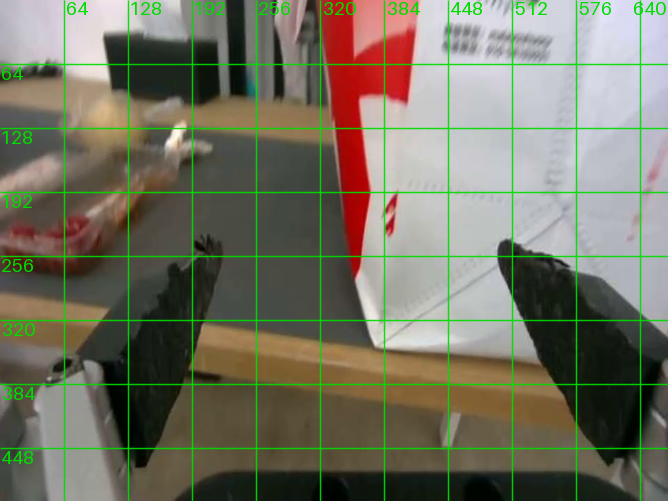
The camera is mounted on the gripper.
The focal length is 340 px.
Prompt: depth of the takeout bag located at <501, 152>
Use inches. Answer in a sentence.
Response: The z-distance from the camera to the takeout bag located at <501, 152> is 8.1 in.

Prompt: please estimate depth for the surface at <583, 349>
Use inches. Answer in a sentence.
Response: The scene depth at the surface at <583, 349> is 3.4 in.

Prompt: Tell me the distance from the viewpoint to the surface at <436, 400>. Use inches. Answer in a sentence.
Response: From the lens, the surface at <436, 400> is about 10.2 in away.

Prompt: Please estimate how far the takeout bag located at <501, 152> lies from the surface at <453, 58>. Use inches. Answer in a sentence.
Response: Measured in 3D, the distance from the takeout bag located at <501, 152> to the surface at <453, 58> is 2.1 in.

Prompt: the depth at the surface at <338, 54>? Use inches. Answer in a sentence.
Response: The z-distance from the camera to the surface at <338, 54> is 9.5 in.

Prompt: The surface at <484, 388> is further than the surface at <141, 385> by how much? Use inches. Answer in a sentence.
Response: Along the optical axis, the surface at <484, 388> is offset behind the surface at <141, 385> by 7.1 in.

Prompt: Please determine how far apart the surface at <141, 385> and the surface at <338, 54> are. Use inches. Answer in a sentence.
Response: The surface at <141, 385> and the surface at <338, 54> are 8.4 in apart.

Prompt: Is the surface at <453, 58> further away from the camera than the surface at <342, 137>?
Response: No

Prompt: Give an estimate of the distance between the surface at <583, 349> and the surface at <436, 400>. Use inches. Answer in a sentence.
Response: From the surface at <583, 349> to the surface at <436, 400> it is 7.3 in.

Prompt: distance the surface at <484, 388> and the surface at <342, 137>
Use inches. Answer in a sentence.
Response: Going straight from the surface at <484, 388> to the surface at <342, 137> covers 7.1 in.

